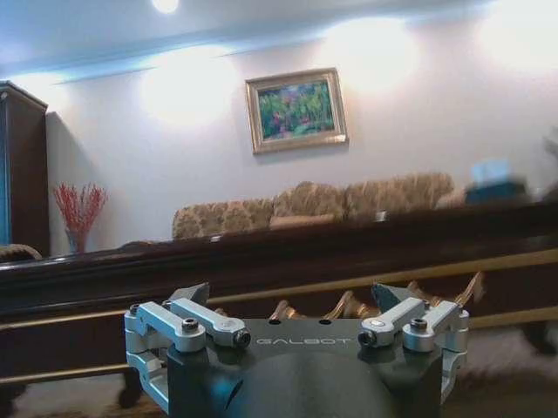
Estimate the real-world distance between the table located at x=262, y=252 and pixel x=336, y=76. Use a full sentence.
The segment joining the table located at x=262, y=252 and pixel x=336, y=76 has a length of 2.66 meters.

Which is nearer to the camera, would you say: the table located at x=262, y=252 or pixel x=336, y=76? Use a full sentence.
Looking at the table located at x=262, y=252 and pixel x=336, y=76, the camera sits closer to the table located at x=262, y=252.

what is distance of pixel x=460, y=57 to the camera
Tell me briefly.
The camera sees pixel x=460, y=57 at a depth of 2.84 meters.

From the camera's point of view, which is nearer: pixel x=510, y=154 or pixel x=493, y=279? Use a full sentence.
In this photo, of pixel x=510, y=154 and pixel x=493, y=279, the one closer to the camera is pixel x=493, y=279.

Based on this photo, what's the distance between pixel x=493, y=279 and pixel x=409, y=170? Use a full sentence.
The segment joining pixel x=493, y=279 and pixel x=409, y=170 has a length of 2.33 meters.

Find the distance between pixel x=87, y=84 and the camera. Tell me briefly.
The depth of pixel x=87, y=84 is 3.05 meters.

What distance is pixel x=107, y=68 from the camera at? Tell me briefly.
From the lens, pixel x=107, y=68 is about 3.05 meters away.

